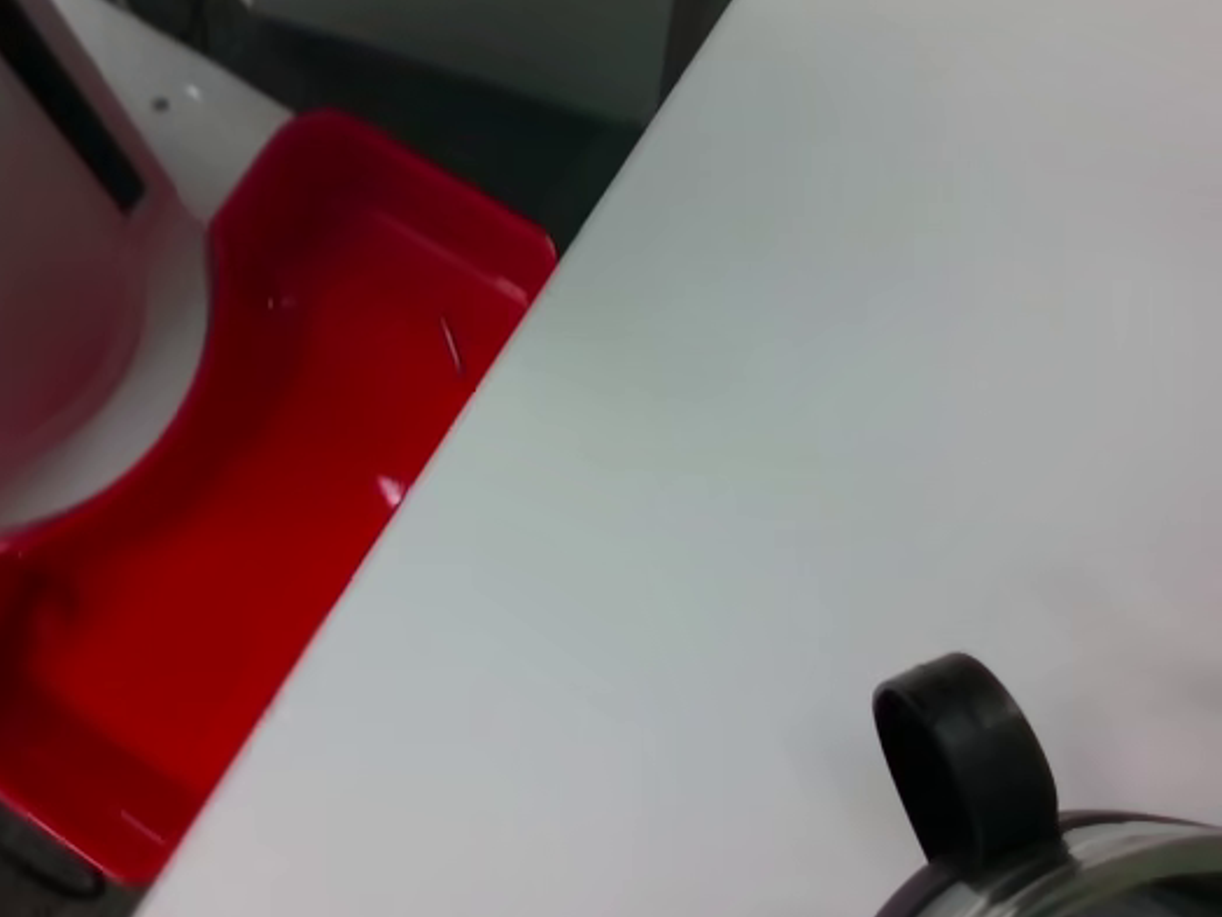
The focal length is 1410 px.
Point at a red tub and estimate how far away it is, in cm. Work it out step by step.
Position in the image: (199, 605)
Opposite edges: (4, 801), (420, 165)
Size in the image = √((420 - 4)² + (801 - 165)²) = 760 px
Actual size ≈ 37.0 cm
Distance from the camera = focal length × actual size / size in the image = 1410 × 37.0 / 760 = 68.6 cm
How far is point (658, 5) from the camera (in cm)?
86.5
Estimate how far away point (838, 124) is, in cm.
25.6
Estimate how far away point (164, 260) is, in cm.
67.0
